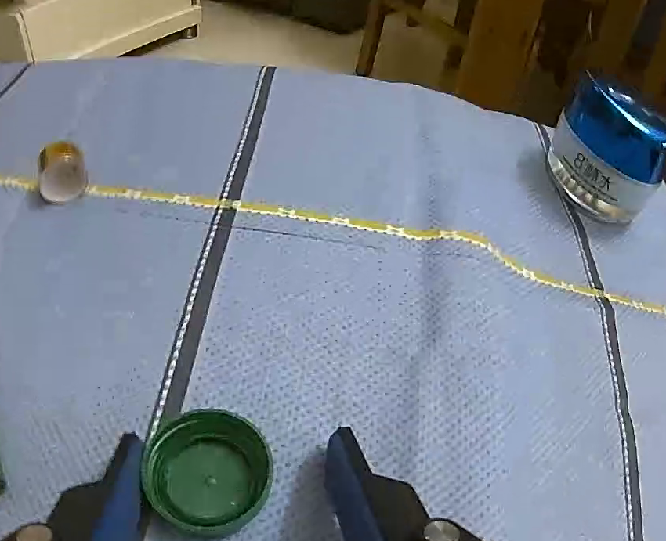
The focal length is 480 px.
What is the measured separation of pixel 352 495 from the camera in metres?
0.096

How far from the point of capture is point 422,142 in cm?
22.7

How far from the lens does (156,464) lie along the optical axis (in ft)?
0.353

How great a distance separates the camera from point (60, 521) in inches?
2.70

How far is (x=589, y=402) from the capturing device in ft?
0.492

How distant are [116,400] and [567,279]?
0.580 ft

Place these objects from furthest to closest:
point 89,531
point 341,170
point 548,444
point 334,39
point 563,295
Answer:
point 334,39 → point 341,170 → point 563,295 → point 548,444 → point 89,531

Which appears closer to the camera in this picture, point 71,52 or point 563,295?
point 563,295

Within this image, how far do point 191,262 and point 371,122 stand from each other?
12.1 centimetres

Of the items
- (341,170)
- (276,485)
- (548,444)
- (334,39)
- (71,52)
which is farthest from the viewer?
(334,39)

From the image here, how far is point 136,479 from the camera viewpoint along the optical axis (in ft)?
0.325

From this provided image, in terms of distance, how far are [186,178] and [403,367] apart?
112mm

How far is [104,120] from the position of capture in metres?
0.210

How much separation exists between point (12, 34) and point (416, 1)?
3.373 ft

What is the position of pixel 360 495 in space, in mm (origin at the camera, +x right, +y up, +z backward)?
(7, -46, -92)

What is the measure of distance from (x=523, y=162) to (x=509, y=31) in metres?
0.506

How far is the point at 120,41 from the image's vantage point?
1.115 m

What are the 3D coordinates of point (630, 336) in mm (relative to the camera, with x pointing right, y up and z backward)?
(128, -23, -175)

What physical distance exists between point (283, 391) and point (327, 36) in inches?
58.43

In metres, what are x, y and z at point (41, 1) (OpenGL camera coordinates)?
(-0.650, 0.683, -0.876)

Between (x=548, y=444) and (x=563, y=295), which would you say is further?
(x=563, y=295)

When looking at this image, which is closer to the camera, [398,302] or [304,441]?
[304,441]

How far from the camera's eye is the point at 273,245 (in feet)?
0.554
